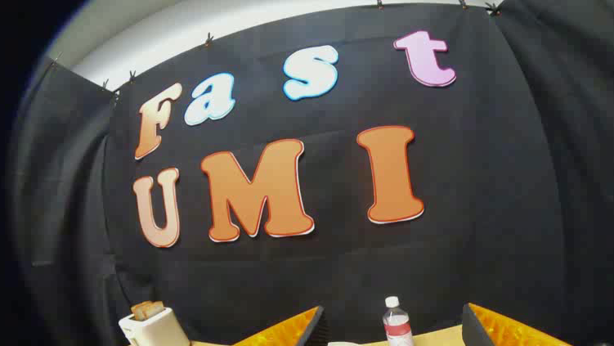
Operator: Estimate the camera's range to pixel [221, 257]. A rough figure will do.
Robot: 76 cm.
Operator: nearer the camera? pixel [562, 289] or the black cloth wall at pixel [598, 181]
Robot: The black cloth wall at pixel [598, 181].
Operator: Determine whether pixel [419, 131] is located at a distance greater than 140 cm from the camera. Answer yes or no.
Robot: No.
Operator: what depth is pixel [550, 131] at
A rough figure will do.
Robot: 56 cm.
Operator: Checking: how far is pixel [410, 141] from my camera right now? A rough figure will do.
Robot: 70 cm.
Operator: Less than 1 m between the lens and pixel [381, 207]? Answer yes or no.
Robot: Yes.
